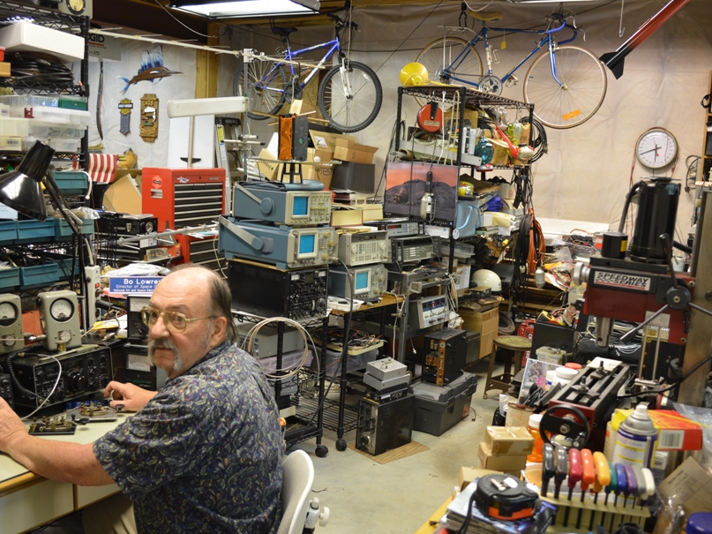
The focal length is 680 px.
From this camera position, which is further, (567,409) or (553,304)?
(553,304)

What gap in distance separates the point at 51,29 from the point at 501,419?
2.30 meters

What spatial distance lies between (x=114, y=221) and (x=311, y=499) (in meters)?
3.39

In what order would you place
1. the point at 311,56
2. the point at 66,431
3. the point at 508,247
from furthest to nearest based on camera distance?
1. the point at 311,56
2. the point at 508,247
3. the point at 66,431

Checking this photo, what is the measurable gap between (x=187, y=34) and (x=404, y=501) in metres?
6.73

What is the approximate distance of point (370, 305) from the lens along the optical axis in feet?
14.2

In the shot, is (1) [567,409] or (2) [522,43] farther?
(2) [522,43]

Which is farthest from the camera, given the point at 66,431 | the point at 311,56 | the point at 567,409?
the point at 311,56

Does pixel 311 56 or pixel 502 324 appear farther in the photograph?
pixel 311 56

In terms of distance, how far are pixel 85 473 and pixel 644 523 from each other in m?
1.39

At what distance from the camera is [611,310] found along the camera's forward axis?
189cm

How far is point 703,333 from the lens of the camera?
74.0 inches

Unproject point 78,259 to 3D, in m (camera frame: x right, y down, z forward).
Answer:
(-1.24, -0.04, 2.96)

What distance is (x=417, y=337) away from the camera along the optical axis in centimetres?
521

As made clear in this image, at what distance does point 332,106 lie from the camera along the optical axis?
7757 mm

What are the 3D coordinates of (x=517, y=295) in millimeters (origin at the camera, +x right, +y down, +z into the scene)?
(1572, 275, 6700)

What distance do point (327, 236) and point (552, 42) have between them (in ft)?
13.1

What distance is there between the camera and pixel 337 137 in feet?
23.1

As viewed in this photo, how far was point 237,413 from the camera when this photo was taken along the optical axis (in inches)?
69.1

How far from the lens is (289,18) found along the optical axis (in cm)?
824

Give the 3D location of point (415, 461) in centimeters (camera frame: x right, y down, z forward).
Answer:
(37, 120, 420)

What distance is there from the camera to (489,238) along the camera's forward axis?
5.95m

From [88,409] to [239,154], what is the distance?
4905 mm
